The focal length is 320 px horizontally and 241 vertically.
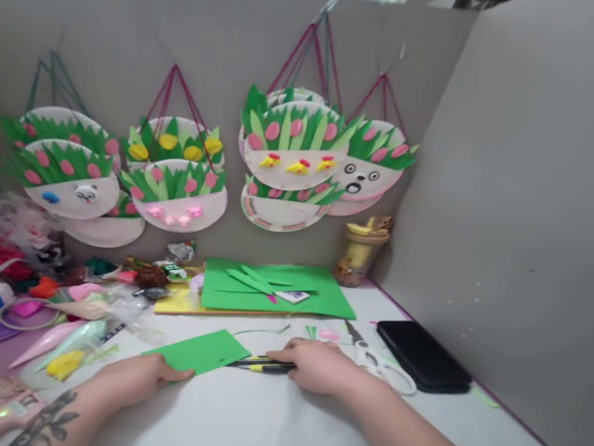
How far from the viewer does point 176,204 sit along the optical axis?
1.914 ft

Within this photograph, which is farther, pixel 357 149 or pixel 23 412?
pixel 357 149

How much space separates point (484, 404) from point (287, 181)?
1.771 ft

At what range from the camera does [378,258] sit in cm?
75.3

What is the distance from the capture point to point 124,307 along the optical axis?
443mm

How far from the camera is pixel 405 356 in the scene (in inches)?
18.98

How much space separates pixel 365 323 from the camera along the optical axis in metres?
0.585

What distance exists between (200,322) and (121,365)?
0.667ft

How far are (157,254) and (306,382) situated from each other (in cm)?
47.7

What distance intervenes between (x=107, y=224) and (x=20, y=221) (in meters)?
0.149

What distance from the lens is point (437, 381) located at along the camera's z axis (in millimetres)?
444

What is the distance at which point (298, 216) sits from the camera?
0.648 metres

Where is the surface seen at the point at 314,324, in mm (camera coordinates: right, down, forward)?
(34, 241, 550)

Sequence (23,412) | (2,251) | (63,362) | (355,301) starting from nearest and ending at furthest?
(23,412) → (63,362) → (2,251) → (355,301)

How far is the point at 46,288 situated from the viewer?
49.0cm

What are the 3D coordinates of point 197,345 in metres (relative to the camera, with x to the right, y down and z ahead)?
(-0.154, 0.252, 0.443)

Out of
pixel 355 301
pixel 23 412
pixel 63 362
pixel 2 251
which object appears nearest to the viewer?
pixel 23 412

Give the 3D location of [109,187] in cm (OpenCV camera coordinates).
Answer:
(-32.6, -8.5, 54.0)

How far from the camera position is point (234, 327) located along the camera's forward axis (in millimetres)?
500

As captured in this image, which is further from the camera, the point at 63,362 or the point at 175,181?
the point at 175,181

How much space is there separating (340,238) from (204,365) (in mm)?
466

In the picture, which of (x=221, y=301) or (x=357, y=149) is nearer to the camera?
(x=221, y=301)

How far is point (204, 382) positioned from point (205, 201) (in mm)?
412
